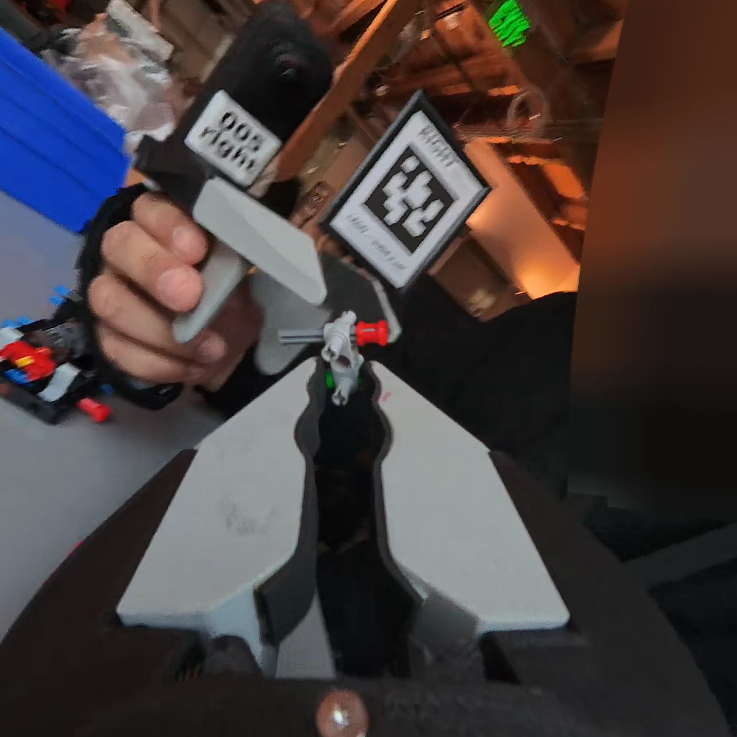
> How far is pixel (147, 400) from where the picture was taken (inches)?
about 9.8 in
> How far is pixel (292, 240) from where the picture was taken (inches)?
about 5.6 in
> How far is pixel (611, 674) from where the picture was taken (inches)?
about 2.2 in
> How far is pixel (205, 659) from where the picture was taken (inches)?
about 2.3 in
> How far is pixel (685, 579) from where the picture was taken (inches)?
about 10.4 in
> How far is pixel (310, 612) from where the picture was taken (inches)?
about 9.8 in
